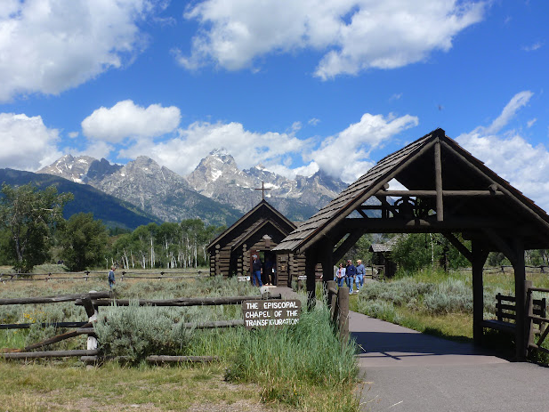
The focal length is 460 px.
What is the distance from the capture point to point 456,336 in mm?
11601

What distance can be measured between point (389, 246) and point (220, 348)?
35.6 metres

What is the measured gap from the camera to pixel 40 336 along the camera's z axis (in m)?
9.60

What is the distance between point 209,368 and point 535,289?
6319 mm

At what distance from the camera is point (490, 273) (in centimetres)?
3591

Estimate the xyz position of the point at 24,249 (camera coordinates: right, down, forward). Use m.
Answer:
(-34.41, 6.01, 63.56)

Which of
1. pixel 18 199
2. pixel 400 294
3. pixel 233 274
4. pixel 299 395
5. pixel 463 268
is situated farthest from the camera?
pixel 18 199

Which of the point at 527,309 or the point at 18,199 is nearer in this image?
the point at 527,309

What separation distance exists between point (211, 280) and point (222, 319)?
18548 mm

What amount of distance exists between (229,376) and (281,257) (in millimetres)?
21841

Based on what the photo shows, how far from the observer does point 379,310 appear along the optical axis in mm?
16039

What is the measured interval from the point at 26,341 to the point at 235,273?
66.9ft

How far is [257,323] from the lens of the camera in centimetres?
807

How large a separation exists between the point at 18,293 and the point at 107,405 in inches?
996

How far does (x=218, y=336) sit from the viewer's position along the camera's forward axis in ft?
28.3

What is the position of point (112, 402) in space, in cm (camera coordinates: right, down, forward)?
(-215, 261, 613)

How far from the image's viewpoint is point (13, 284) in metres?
40.5

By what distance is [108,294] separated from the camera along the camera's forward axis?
922 centimetres

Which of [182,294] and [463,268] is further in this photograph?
[463,268]

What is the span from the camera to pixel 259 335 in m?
7.96

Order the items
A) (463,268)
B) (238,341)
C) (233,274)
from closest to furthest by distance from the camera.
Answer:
1. (238,341)
2. (233,274)
3. (463,268)

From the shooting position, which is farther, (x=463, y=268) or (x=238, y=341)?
(x=463, y=268)

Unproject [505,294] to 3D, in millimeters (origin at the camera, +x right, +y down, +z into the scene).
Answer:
(8930, 3403, 17799)
